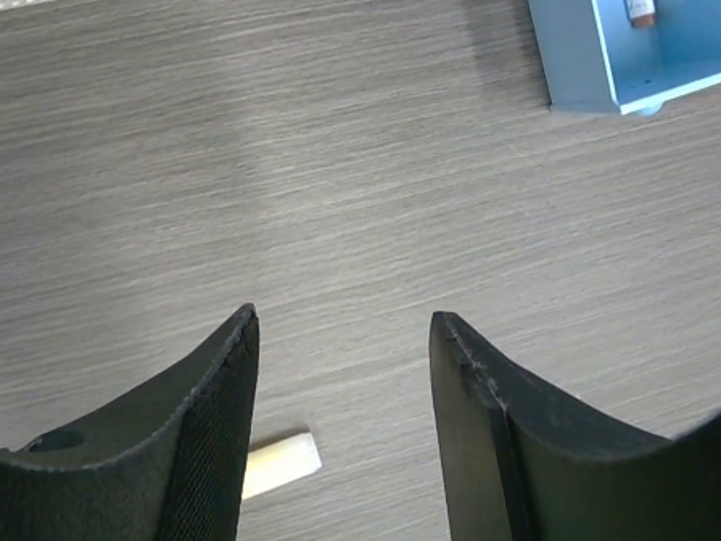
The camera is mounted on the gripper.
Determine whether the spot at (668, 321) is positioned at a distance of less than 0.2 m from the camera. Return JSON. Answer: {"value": false}
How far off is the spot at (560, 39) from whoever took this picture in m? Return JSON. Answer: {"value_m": 0.312}
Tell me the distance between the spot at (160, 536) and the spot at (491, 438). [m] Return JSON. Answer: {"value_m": 0.042}
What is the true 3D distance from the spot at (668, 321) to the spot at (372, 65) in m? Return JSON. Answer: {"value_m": 0.247}
